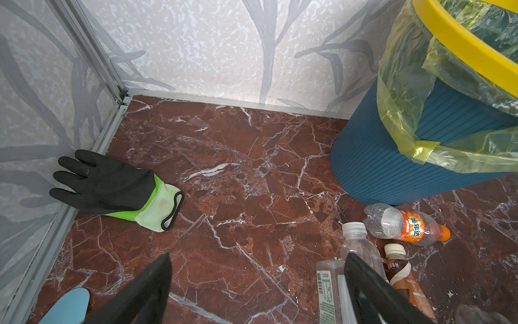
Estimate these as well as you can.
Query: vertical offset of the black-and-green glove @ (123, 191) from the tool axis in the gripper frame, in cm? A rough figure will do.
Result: down by 11
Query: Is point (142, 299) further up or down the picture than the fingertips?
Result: down
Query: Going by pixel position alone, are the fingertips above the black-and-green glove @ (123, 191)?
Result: no
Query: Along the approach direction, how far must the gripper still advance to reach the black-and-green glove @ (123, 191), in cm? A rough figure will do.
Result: 22
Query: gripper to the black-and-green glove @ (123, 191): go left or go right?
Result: left
